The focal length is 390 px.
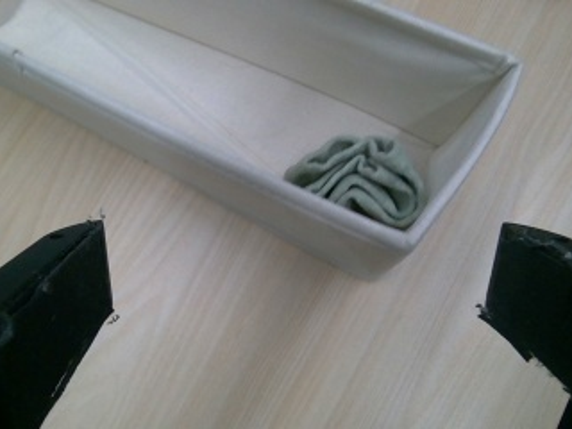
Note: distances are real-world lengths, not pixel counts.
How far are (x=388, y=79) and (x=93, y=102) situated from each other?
0.525 ft

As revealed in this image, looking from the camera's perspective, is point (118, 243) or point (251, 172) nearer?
point (251, 172)

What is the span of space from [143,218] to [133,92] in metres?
0.099

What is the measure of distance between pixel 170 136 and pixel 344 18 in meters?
0.108

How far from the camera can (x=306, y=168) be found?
189mm

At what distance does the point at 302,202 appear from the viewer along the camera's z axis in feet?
0.534

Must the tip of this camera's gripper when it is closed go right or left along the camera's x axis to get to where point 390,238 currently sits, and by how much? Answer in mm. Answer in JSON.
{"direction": "right", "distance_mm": 37}

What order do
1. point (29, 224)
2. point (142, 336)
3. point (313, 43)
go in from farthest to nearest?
point (29, 224) → point (142, 336) → point (313, 43)

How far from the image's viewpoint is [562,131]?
0.269 metres

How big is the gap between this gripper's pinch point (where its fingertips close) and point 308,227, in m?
0.075

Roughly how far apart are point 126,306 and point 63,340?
208mm

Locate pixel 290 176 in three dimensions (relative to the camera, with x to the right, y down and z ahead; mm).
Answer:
(2, -20, 199)

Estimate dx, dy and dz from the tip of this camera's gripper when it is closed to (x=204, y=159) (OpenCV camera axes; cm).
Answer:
(-4.0, -3.2, 6.0)

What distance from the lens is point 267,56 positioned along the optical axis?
27.2 centimetres

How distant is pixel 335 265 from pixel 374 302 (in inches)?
1.33

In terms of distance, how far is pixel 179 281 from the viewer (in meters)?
0.262

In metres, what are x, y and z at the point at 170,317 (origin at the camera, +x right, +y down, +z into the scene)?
(-0.077, 0.069, 0.255)

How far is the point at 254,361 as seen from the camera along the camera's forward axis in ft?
0.803

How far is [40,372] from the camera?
61mm

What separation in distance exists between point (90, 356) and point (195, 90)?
0.665 feet

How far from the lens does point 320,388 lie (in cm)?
23.8

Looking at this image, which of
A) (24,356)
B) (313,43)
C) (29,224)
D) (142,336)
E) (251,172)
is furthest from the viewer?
(29,224)

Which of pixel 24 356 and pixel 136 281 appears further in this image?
pixel 136 281

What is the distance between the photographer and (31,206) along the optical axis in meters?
0.285

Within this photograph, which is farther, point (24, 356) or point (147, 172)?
point (147, 172)

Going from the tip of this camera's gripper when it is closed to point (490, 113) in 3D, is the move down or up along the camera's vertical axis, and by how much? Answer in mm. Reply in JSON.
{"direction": "up", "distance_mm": 50}

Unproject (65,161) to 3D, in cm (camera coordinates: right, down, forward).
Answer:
(-17.3, -4.1, 29.3)
